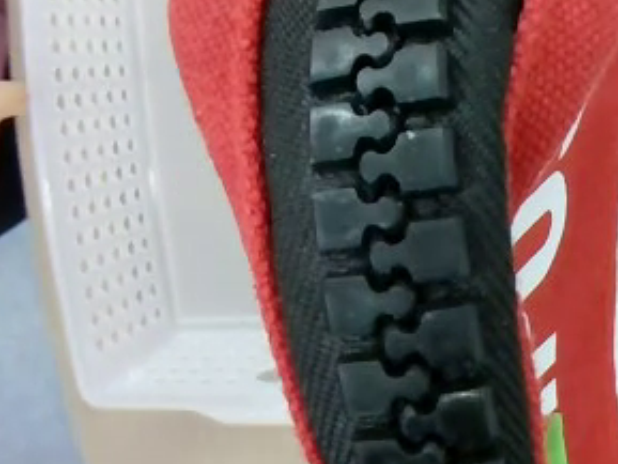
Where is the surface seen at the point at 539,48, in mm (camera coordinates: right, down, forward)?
(21, -18, 70)

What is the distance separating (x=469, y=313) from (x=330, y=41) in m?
0.026

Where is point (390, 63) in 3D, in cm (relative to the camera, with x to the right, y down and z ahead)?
(0.6, -1.4, 6.3)

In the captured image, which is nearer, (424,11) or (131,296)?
(424,11)

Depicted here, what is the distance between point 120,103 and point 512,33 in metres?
0.320

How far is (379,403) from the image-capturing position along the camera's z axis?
65mm

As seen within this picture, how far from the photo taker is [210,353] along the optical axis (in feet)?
1.180

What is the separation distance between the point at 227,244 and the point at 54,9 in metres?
0.139

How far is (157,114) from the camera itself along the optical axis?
37.8cm

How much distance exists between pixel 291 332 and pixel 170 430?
370mm

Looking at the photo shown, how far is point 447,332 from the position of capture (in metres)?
0.062

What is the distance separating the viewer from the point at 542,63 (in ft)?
0.230

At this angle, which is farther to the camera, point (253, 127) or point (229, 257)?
point (229, 257)

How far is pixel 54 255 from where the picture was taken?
32.7 centimetres

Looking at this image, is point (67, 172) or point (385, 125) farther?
point (67, 172)

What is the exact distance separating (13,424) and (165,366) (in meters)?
1.524

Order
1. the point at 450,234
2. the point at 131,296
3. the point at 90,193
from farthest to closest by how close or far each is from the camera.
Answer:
the point at 131,296
the point at 90,193
the point at 450,234

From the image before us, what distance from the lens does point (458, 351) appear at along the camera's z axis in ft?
0.205

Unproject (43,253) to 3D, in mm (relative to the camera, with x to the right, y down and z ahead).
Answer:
(-149, 11, 419)

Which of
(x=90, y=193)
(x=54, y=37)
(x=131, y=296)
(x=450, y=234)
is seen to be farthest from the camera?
(x=131, y=296)

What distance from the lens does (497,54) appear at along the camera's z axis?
0.213 feet

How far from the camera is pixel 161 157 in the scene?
381 mm
